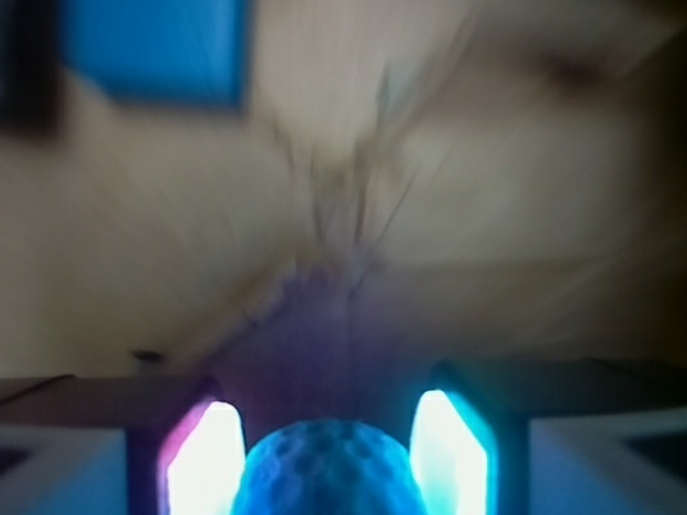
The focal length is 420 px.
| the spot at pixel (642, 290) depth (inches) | 4 |
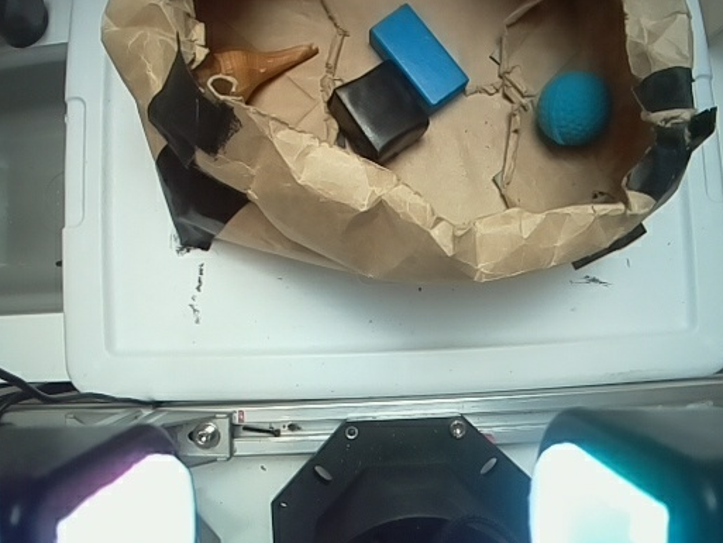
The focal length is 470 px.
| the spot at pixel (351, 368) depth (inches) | 11 |
